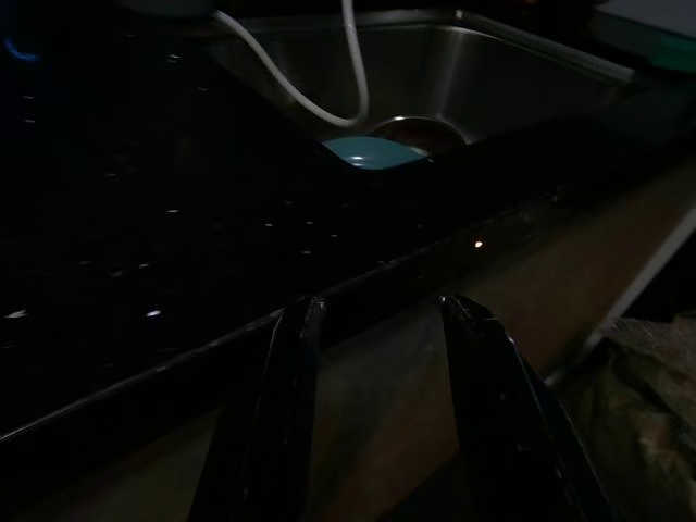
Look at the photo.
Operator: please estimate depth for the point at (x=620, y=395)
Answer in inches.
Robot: about 33.7 inches
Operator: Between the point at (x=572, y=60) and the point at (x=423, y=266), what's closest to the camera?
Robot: the point at (x=423, y=266)
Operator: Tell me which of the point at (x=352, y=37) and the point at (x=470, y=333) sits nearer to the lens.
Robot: the point at (x=470, y=333)
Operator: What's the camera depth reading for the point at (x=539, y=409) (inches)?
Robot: about 2.8 inches
